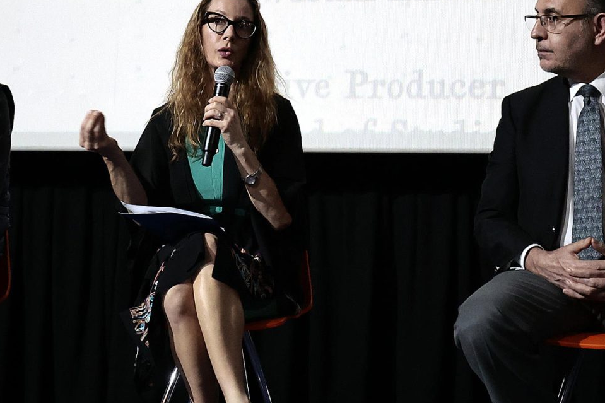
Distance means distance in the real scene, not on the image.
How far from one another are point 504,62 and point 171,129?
3.27 ft

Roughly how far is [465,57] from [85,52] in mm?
1153

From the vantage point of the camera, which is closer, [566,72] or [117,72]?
[566,72]

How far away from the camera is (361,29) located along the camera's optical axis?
2856 millimetres

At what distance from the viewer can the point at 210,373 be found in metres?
2.10

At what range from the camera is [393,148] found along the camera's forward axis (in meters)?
2.79

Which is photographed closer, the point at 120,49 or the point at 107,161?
the point at 107,161

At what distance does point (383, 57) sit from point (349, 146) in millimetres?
272

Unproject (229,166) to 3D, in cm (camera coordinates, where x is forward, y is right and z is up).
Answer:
(231, -17, 8)

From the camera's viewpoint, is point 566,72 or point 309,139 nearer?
point 566,72

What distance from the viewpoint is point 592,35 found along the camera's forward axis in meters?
2.30

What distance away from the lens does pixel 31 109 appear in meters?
3.03

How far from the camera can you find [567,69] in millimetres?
2324

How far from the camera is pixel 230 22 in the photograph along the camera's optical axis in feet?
7.61

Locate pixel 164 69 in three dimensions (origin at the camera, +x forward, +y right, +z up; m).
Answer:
(2.97, -0.42, 0.40)

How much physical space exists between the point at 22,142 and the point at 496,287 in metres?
1.60

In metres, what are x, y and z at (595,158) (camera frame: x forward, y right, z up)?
(2.24, 0.66, 0.10)

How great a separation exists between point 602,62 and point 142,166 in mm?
1111

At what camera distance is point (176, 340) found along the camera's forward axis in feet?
6.84

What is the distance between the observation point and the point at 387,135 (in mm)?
2806

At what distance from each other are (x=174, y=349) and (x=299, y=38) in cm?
114
